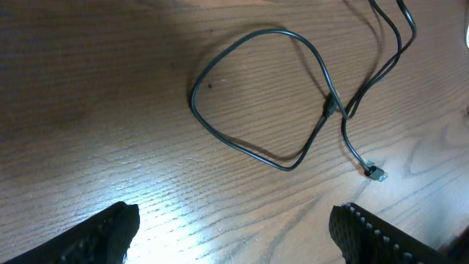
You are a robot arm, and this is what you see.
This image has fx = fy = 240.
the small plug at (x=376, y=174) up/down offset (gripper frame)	Down: 3.4 inches.
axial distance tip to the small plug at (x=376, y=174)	5.8 inches.
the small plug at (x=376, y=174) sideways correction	Right: 6.2 inches.
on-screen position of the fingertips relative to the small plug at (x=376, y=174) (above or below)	Below.
